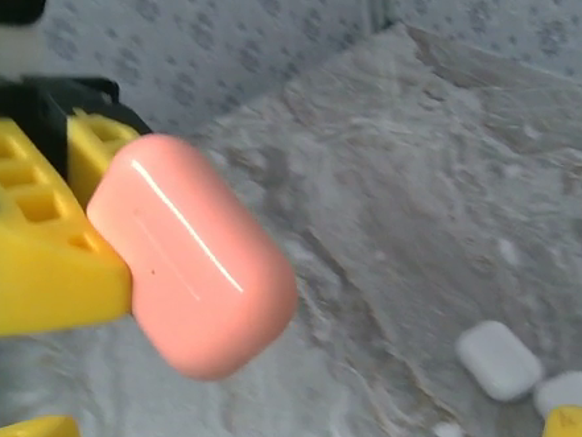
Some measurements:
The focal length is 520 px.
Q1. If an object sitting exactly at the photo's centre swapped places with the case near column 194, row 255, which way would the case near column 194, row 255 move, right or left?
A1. right

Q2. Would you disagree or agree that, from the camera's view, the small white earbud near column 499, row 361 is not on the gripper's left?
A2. agree

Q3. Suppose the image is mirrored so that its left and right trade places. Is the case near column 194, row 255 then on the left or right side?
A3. right

